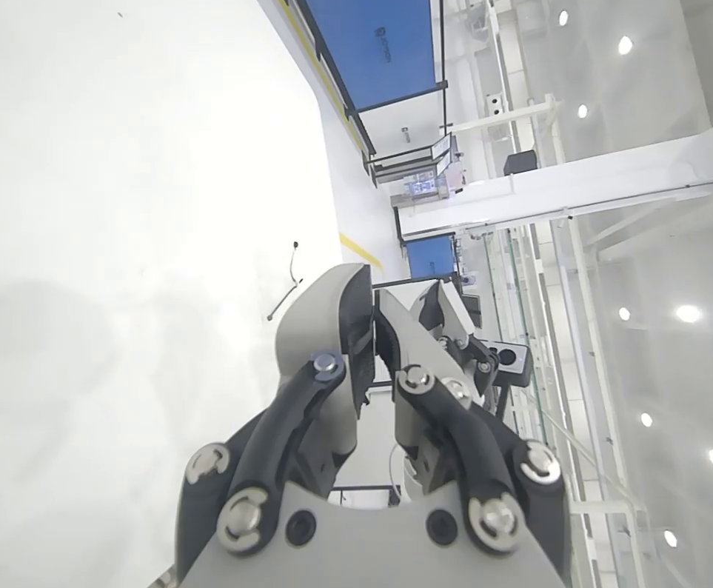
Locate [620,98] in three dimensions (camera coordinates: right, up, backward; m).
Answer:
(2.621, 1.954, -3.065)

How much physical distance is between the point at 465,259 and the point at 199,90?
4.309 m

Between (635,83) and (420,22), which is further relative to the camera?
(635,83)

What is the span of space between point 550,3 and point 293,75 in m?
5.043

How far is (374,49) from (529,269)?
336.9cm

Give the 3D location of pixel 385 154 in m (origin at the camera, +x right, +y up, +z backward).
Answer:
(0.273, 1.281, -2.917)

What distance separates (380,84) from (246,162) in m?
2.174

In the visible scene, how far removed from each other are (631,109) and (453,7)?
8.049ft

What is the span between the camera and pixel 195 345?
9.84 inches

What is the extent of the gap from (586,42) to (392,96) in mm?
2815

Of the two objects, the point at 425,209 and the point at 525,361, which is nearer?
the point at 525,361

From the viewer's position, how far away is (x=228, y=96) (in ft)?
1.042

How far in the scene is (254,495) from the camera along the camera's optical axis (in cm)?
6.6

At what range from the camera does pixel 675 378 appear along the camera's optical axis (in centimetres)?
310.1

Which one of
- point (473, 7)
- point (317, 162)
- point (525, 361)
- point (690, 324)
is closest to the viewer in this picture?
point (525, 361)

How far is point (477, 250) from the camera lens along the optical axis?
168.76 inches

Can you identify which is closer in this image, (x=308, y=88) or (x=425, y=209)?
(x=308, y=88)

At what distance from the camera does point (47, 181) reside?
0.162 metres

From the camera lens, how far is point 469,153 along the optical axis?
155.09 inches

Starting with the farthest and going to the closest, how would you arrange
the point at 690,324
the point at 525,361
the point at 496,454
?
1. the point at 690,324
2. the point at 525,361
3. the point at 496,454

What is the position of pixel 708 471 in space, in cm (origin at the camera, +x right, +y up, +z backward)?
(315.8, -157.3, -292.7)

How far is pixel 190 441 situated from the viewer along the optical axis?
23.5cm

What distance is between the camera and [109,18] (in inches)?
7.81
